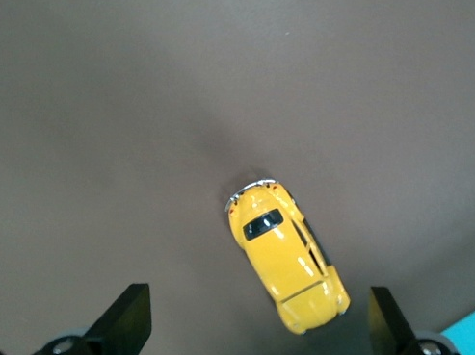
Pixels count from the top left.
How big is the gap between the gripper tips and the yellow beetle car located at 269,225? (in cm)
Around 7.3 centimetres.
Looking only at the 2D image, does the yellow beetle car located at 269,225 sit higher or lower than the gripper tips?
Higher.
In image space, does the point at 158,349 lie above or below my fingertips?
Below.
